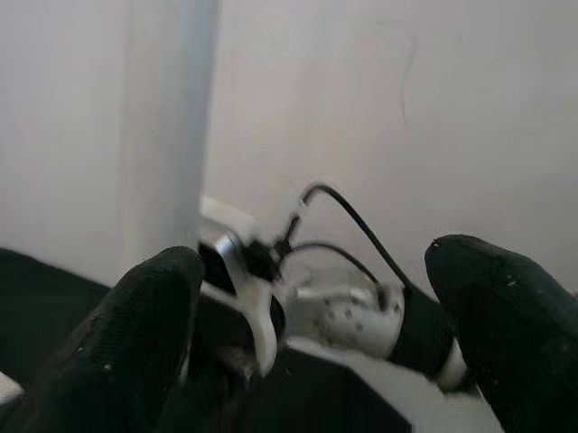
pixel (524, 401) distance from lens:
2.7 inches
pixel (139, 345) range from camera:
2.6 inches
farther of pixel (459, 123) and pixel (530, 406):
pixel (459, 123)
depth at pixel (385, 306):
11.0 inches
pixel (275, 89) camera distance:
17.8 inches
